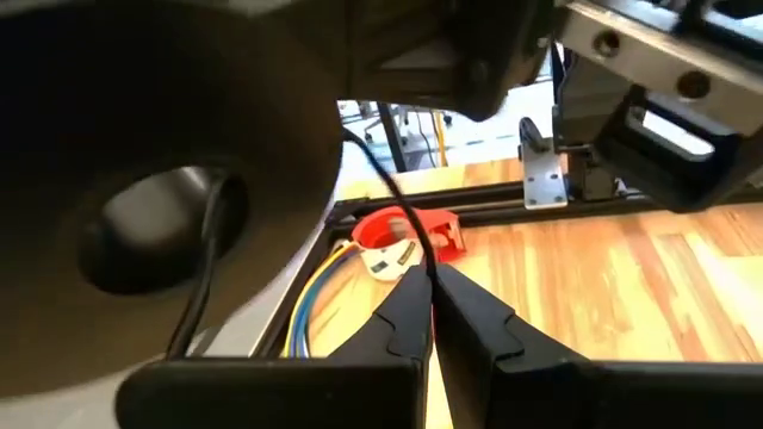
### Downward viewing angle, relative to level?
Around 33 degrees

